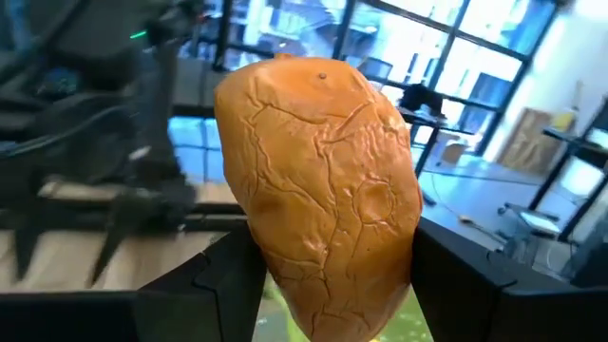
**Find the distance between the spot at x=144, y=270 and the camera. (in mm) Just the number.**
468

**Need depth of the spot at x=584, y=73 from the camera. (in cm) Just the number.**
389.2

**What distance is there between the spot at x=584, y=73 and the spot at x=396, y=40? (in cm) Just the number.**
248.6

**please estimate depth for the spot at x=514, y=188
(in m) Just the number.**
4.283

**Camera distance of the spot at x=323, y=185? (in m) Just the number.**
0.075

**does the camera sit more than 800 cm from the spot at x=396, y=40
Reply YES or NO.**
NO.

